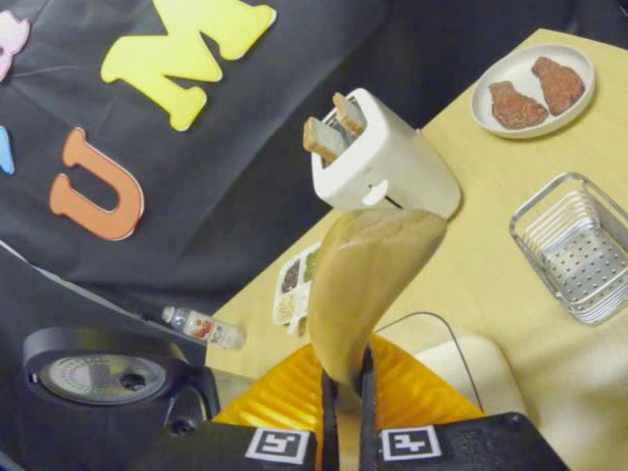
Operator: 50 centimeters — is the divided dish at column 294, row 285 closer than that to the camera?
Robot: nope
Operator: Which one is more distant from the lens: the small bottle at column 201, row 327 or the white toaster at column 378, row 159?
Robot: the small bottle
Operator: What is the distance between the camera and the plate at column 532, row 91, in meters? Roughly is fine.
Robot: approx. 0.36 meters
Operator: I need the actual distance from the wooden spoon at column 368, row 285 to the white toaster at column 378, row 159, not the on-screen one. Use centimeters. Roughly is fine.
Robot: approx. 28 centimeters
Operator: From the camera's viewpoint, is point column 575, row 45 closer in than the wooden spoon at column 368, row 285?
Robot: nope
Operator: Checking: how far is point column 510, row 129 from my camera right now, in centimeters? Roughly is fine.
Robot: approx. 37 centimeters
